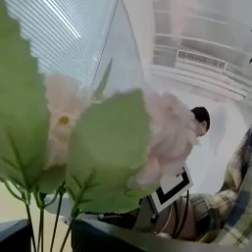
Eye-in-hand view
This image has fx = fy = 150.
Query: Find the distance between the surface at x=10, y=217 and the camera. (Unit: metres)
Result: 0.308
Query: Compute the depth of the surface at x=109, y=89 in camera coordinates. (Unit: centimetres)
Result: 147.7
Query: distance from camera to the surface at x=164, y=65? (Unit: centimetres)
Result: 334.1
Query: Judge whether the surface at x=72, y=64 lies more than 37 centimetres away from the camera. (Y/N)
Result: Y
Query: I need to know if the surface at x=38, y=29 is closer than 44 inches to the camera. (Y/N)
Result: Y
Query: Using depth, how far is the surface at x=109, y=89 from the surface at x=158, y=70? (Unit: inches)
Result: 84.0
